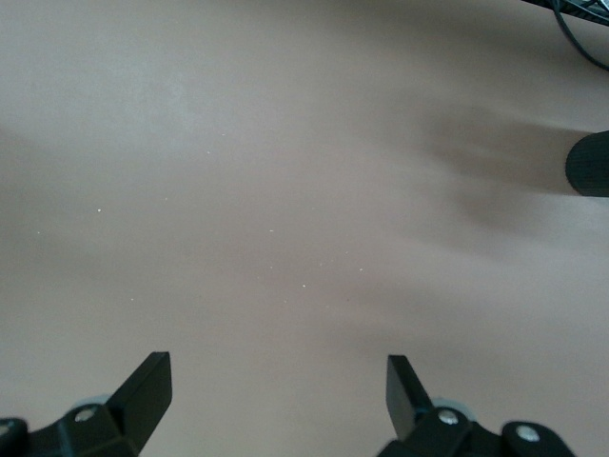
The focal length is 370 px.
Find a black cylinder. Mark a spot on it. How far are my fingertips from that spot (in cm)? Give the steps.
Where the fingertips would meet: at (282, 364), depth: about 16.4 cm
Black cylinder: at (586, 168), depth: about 50.5 cm
Ahead = object depth - fingertip depth = 50.5 - 16.4 = 34.1 cm
Right of the fingertips: about 39.8 cm
Down from the fingertips: about -14.4 cm
Straight-line distance = sqrt(ahead^2 + right^2 + down^2) = sqrt(34.1^2 + 39.8^2 + (-14.4)^2) = 54.4 cm
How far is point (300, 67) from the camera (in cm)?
53.3
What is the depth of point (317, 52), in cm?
53.0
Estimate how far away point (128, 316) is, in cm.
58.4
